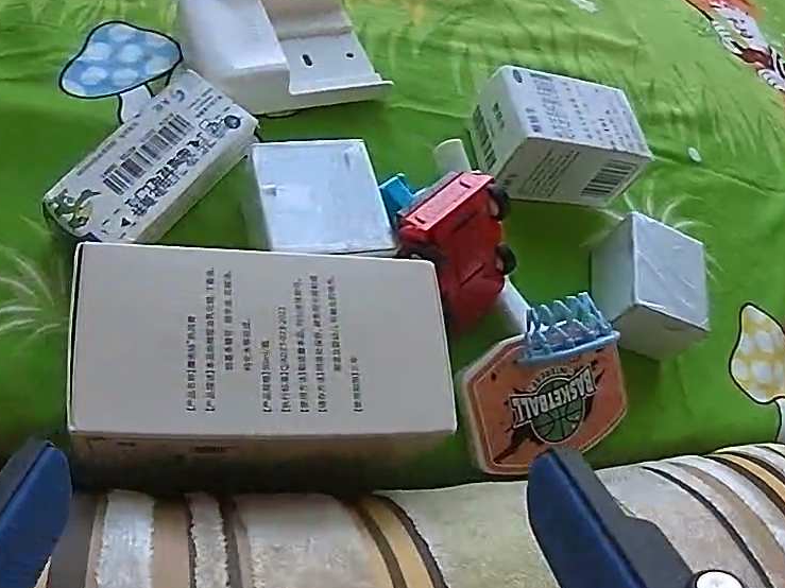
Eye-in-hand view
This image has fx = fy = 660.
Left or right: which direction should I push the white cube at pixel (652, 297) to close its gap with the photo's centre line?
a: left
b: right
a

To widen the gap between the red toy truck and the white cube at pixel (652, 297) by nudging only the white cube at pixel (652, 297), which side of the white cube at pixel (652, 297) do you touch, left or right, in the camera's view?
a: right
b: left
b

Someone sees this photo directly on a screen. Which half, left or right, should they look at to find the part of the large white printed box at pixel (260, 352)?
a: right
b: left
b

